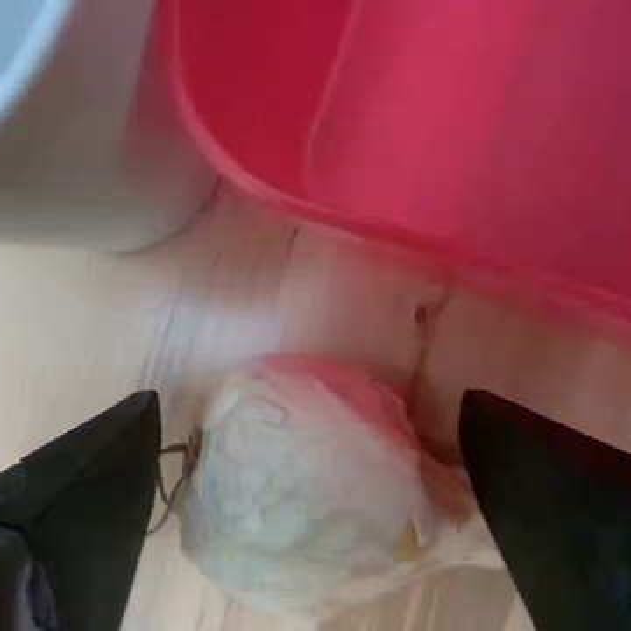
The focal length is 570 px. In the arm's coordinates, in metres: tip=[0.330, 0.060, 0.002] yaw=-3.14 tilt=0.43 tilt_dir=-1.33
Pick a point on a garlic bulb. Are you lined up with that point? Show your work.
Garlic bulb: pixel (295, 477)
Spot straight below the gripper: (310, 420)
Offset right in the picture ≈ -0.001 m
Offset up in the picture ≈ -0.007 m
Picture right, in the arm's axes = (cos(yaw), sin(yaw)) = (cos(-3.14), sin(-3.14)) = (-1.000, -0.002)
Picture up, in the arm's axes = (-sin(yaw), cos(yaw)) = (0.002, -1.000)
Move = offset right × picture right + offset up × picture up = -0.001 × (-1.000, -0.002) + (-0.007) × (0.002, -1.000) = (0.001, 0.007) m
Goal = tip + move = (0.330, 0.060) + (0.001, 0.007) = (0.331, 0.067) m
Length of the move = √(0.001² + 0.007²) = 0.007 m
Lined up (within 0.02 m)? 0.007 < 0.02, so yes
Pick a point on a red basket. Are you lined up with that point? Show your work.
Red basket: pixel (533, 158)
Spot straight below the gripper: (310, 420)
Offset right in the picture ≈ 0.044 m
Offset up in the picture ≈ 0.050 m
Picture right, in the arm's axes = (cos(yaw), sin(yaw)) = (cos(-3.14), sin(-3.14)) = (-1.000, -0.002)
Picture up, in the arm's axes = (-sin(yaw), cos(yaw)) = (0.002, -1.000)
Move = offset right × picture right + offset up × picture up = 0.044 × (-1.000, -0.002) + 0.050 × (0.002, -1.000) = (-0.044, -0.050) m
Goal = tip + move = (0.330, 0.060) + (-0.044, -0.050) = (0.286, 0.010) m
Length of the move = √((-0.044)² + (-0.050)²) = 0.067 m
Lined up (within 0.02 m)? 0.067 ≥ 0.02, so no
